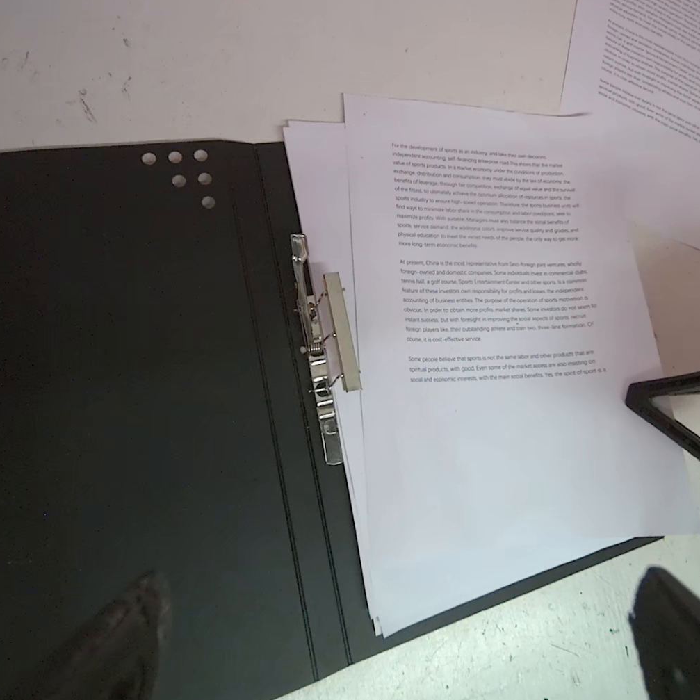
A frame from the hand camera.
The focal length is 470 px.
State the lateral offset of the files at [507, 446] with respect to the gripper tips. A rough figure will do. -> 0.08 m right
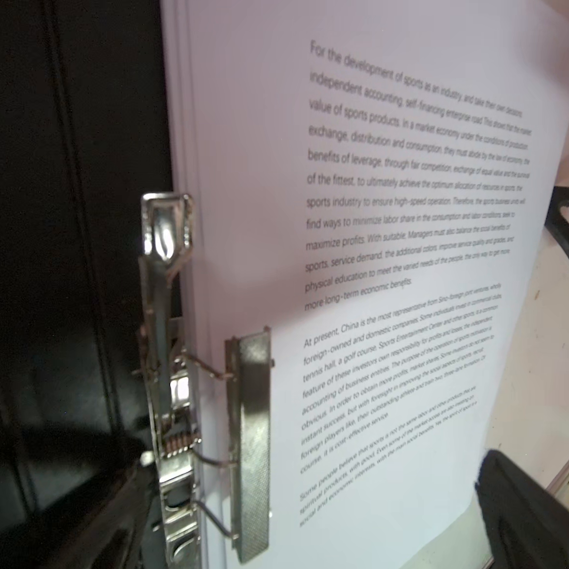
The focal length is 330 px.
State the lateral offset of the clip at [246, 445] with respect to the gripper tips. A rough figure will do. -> 0.02 m left
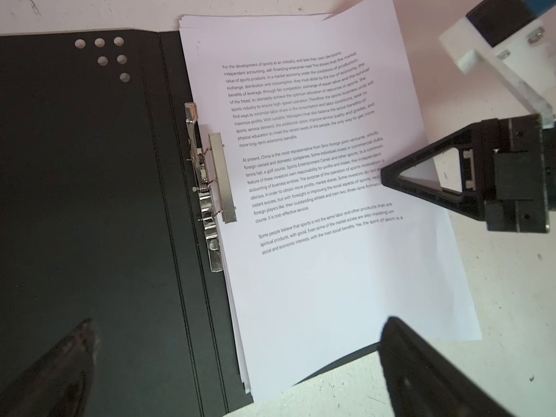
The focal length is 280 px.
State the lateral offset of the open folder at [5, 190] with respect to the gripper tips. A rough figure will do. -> 0.17 m left
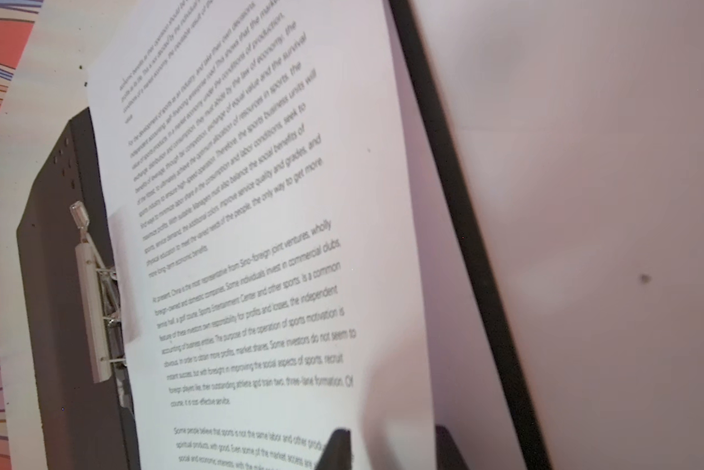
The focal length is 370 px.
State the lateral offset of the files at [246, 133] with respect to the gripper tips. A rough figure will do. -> 0.05 m left
